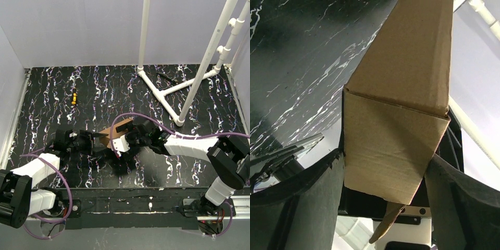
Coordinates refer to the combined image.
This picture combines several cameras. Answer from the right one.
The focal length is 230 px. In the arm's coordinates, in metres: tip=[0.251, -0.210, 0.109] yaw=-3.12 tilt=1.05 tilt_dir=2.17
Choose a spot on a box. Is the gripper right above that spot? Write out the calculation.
Box: at (394, 141)
Spot straight below the gripper: (383, 153)
Offset right in the image ≈ 0.014 m
Offset up in the image ≈ 0.029 m
Image right, in the arm's axes = (cos(yaw), sin(yaw)) = (cos(-3.12), sin(-3.12)) = (-1.000, -0.022)
Image up, in the arm's axes = (-sin(yaw), cos(yaw)) = (0.022, -1.000)
Move = offset right * image right + offset up * image up = 0.014 * (-1.000, -0.022) + 0.029 * (0.022, -1.000) = (-0.013, -0.029) m
Target = tip + move = (0.251, -0.210) + (-0.013, -0.029) = (0.238, -0.239) m
Length of the move = sqrt((-0.013)^2 + (-0.029)^2) = 0.032 m
Lined up (within 0.02 m)? 0.032 >= 0.02, so no
